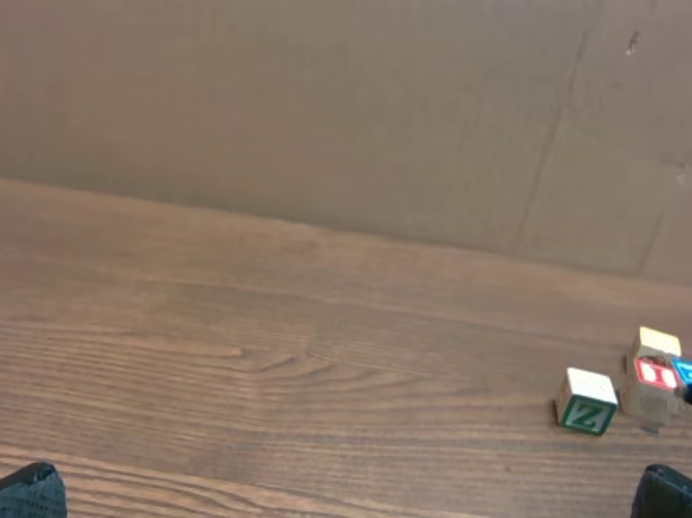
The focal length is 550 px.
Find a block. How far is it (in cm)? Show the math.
Position in the image: (584, 401)
Endpoints: (579, 430), (594, 374)
Size in the image = sqrt((594 - 579)^2 + (430 - 374)^2) = 58 px
True size: about 4.0 cm
Distance = focal length * true size / size in the image = 550 * 4.0 / 58 = 37.9 cm
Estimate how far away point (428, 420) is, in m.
0.365
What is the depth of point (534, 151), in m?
0.560
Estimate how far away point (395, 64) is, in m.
0.532
